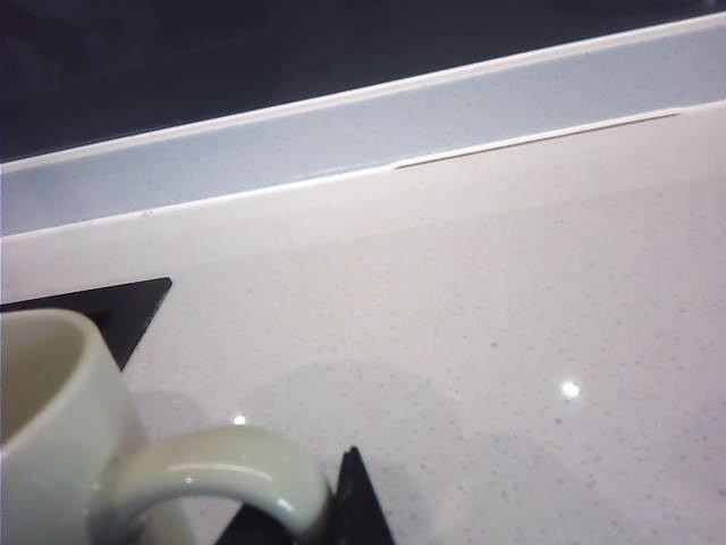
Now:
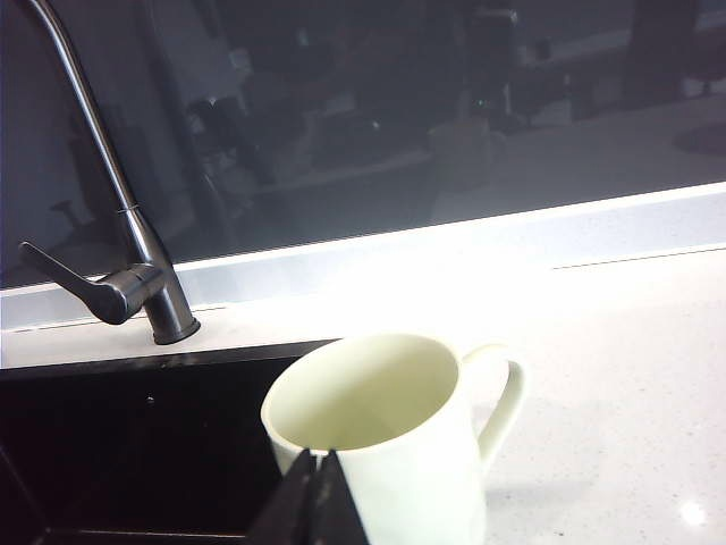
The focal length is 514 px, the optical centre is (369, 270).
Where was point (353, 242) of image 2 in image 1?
[124, 140]
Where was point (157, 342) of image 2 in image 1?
out of view
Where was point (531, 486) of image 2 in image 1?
out of view
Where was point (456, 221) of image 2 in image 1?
[270, 105]
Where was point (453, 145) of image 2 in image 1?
out of view
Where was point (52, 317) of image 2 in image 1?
out of view
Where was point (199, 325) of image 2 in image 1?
out of view
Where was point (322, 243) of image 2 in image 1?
[82, 144]
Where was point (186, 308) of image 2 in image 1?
out of view
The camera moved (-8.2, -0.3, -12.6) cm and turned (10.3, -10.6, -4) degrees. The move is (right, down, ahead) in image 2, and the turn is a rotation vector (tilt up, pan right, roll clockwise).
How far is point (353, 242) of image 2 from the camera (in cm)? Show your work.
Match in image 1: (124, 140)
Lens distortion: small
Without the rotation = (124, 140) rotated by (-10.3, 10.6, 4) degrees = (243, 228)
Shift in x = 243 - 353 = -110 px
Pixels from centre = 243 - 369 = -126 px
Depth = (focal length * move right - pixels from centre * move ahead) / shift = (514 * (-8.2) - (-126) * (-12.6)) / (-110) = (-4214.8 - 1587.6) / (-110) = -5802.4 / (-110) = 52.7 cm
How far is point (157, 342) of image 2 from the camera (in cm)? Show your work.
Match in image 1: out of view, so can't triangulate
Estimated depth ≈ 55.1 cm
